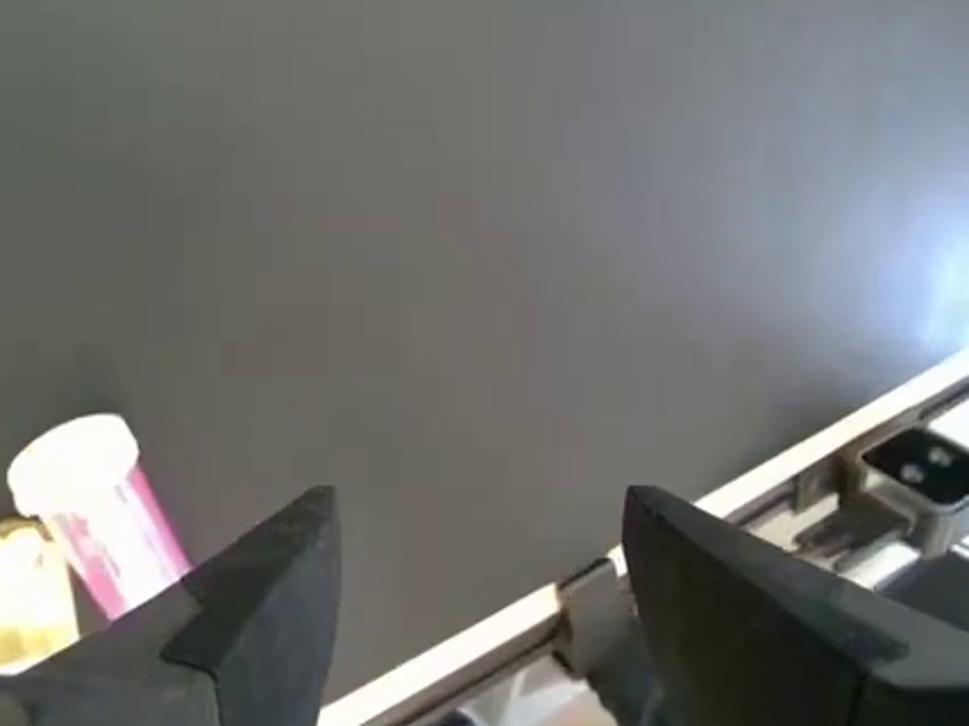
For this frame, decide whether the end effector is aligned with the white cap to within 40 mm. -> nope
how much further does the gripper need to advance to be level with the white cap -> The along-axis distance from the fingertips to the white cap works out to 52 mm.
